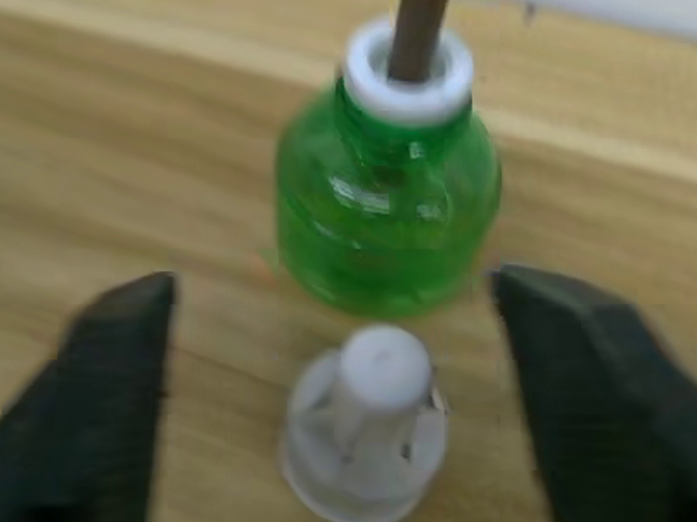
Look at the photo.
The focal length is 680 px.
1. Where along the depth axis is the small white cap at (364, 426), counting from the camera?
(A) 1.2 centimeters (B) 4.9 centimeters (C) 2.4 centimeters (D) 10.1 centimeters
D
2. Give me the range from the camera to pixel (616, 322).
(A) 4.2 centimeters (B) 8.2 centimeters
B
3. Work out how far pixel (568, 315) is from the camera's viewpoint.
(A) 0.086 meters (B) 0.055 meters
A
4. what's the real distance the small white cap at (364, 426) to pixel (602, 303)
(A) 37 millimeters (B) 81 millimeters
A
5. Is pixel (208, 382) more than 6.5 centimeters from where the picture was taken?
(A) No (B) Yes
B
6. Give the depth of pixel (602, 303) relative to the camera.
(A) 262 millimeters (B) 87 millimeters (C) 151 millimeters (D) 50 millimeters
B
